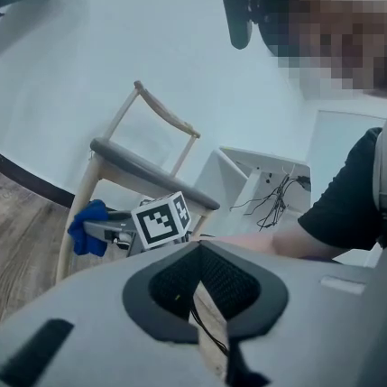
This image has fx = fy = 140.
Query: Looking at this photo, is the chair leg at pixel (84, 190) farther from the camera than the white desk at pixel (255, 182)?
a. Yes
b. No
Result: b
Query: Which of these two is further from the camera: the spot at (80, 95), the spot at (150, 71)?
a. the spot at (80, 95)
b. the spot at (150, 71)
Result: b
Query: Length of the straight line joining the white desk at pixel (255, 182) and the chair leg at pixel (84, 190)?
a. 0.366 meters
b. 0.803 meters
c. 3.864 meters
d. 1.762 meters
Result: b
Query: Can you measure the spot at (178, 91) to the spot at (150, 71)?
a. 0.097 meters
b. 0.195 meters
c. 0.048 meters
Result: b
